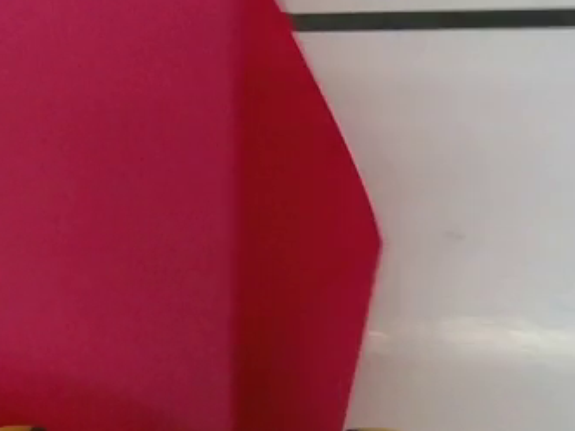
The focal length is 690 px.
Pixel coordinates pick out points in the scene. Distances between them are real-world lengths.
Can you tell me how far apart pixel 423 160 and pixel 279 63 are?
1.34 inches

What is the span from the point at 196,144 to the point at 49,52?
0.122 feet

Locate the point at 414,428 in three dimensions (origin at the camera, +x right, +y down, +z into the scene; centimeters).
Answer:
(2.4, 4.0, 13.4)

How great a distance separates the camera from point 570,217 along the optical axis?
137 millimetres

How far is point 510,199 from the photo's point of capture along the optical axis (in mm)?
137

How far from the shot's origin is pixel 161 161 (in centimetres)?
13.5

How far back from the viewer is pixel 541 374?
0.14m

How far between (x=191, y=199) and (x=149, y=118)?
19mm

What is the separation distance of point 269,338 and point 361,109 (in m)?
0.05

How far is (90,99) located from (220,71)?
1.07 inches

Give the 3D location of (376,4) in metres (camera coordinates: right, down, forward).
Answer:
(0.017, -0.042, 0.139)

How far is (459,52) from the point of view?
0.14 m

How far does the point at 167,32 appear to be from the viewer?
5.39 inches

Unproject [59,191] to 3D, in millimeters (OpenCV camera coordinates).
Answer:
(-46, -5, 135)

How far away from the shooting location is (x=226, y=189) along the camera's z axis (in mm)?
134

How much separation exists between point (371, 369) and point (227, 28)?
0.07 metres

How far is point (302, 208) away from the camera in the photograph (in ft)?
0.45

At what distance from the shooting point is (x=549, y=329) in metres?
0.14
